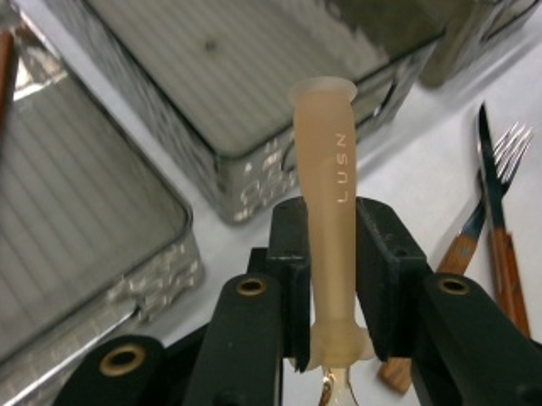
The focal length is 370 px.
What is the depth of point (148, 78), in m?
0.164
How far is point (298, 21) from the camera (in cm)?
29.8
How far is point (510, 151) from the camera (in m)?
0.272
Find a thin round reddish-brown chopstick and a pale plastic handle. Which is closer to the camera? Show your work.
Thin round reddish-brown chopstick: pixel (2, 80), depth ~ 23.2 cm
Pale plastic handle: pixel (320, 97), depth ~ 9.9 cm
Depths: 9.9 < 23.2
Closer to the camera: pale plastic handle
